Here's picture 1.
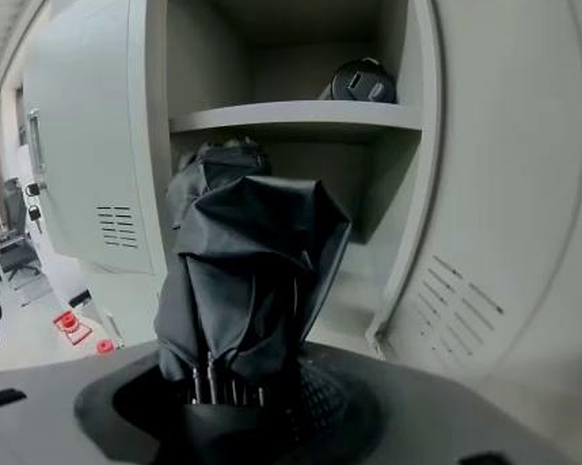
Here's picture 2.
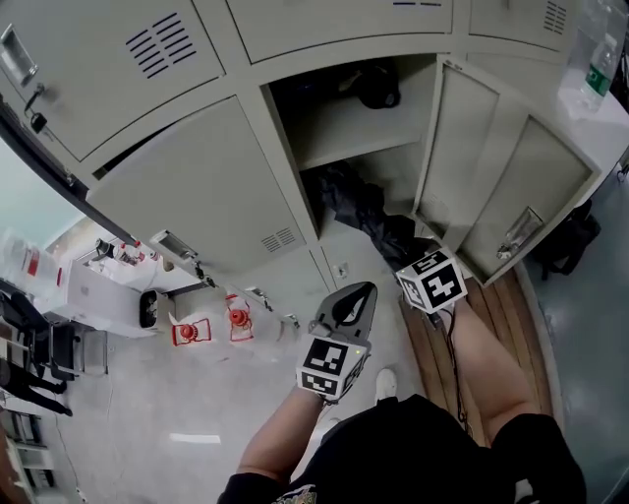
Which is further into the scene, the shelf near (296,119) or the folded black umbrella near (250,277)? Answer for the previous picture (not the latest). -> The shelf
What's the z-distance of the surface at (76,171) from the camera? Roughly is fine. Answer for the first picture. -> About 178 millimetres
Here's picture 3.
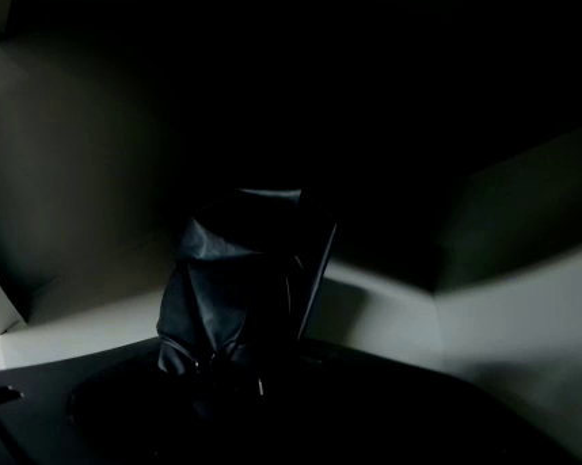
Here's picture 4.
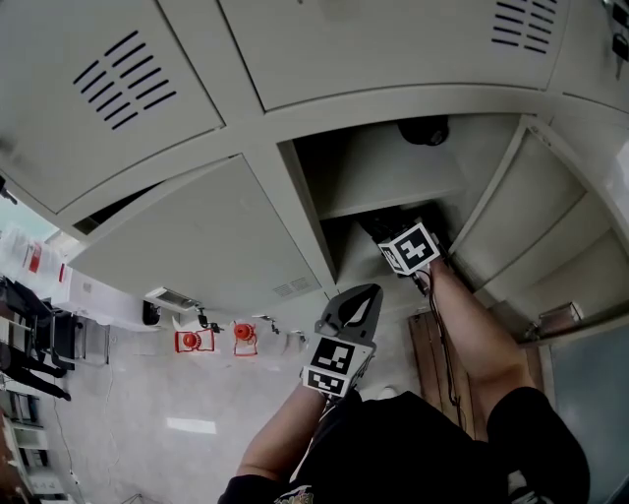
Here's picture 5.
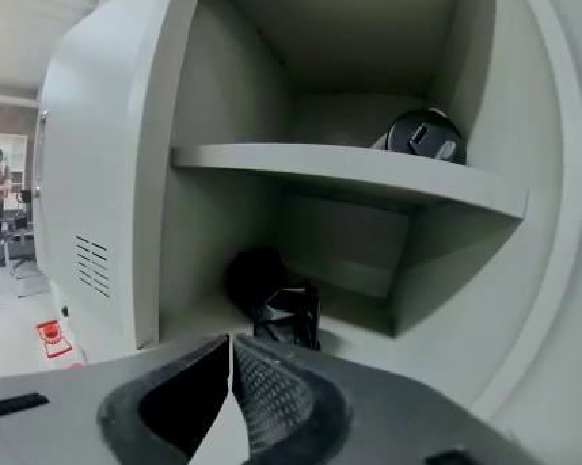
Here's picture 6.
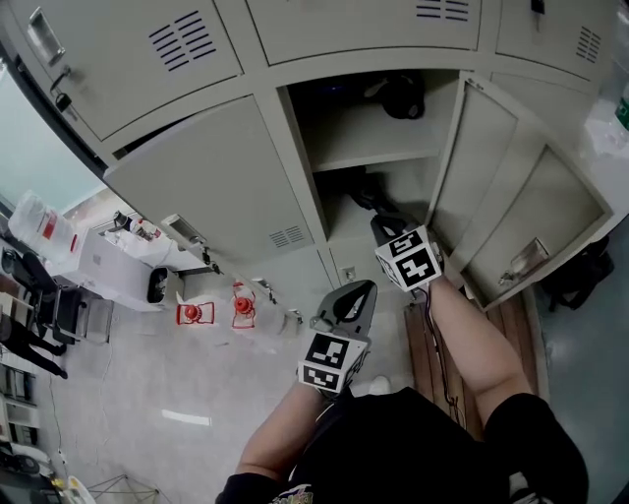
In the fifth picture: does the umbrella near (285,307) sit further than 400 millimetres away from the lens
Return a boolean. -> False
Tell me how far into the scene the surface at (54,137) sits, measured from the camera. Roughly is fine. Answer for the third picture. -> About 72 millimetres
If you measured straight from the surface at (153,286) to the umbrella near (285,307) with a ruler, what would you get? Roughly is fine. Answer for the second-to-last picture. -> About 132 millimetres
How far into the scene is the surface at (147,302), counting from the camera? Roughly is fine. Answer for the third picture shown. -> About 116 millimetres
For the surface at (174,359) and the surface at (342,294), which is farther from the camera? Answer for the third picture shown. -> The surface at (342,294)
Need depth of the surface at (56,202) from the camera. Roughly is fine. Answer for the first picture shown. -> About 192 millimetres
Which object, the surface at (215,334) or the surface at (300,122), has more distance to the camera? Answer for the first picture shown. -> The surface at (300,122)
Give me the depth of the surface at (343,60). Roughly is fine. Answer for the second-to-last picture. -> About 311 millimetres
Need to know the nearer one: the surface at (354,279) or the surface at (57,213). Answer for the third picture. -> The surface at (57,213)
